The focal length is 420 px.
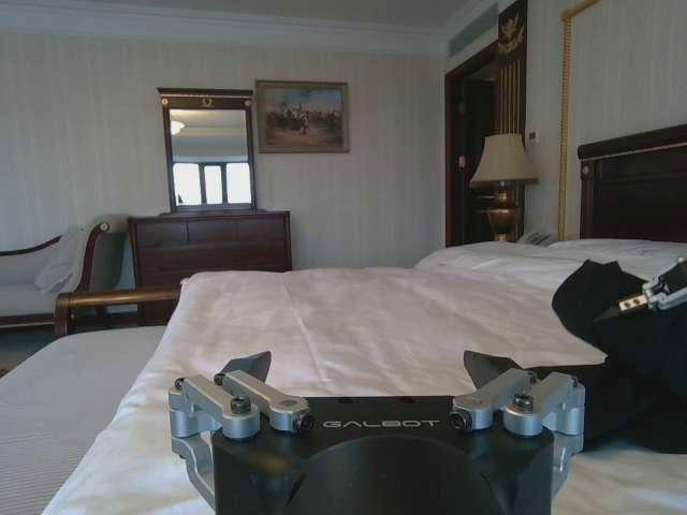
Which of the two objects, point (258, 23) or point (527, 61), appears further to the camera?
point (258, 23)

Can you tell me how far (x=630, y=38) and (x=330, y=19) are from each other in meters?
2.35

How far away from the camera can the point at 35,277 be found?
3110 millimetres

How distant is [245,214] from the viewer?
3.20 meters

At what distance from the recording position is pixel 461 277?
60.01 inches

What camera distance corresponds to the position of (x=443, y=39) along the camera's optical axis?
153.13 inches

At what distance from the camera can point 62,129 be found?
3253 millimetres

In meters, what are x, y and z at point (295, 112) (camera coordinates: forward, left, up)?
(3.673, 0.439, 1.319)

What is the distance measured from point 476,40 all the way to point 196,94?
2317 mm

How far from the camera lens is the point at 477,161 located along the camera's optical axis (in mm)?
3907

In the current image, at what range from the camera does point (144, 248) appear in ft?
9.96

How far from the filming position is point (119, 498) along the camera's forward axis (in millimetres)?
389

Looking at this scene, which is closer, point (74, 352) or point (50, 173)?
point (74, 352)

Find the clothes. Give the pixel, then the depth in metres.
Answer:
[628, 359], 0.471 metres

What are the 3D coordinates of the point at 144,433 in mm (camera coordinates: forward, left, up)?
(489, 235, -199)

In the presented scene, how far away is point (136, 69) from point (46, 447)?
3.34m

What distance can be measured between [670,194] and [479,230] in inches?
82.04

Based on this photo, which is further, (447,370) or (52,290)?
(52,290)
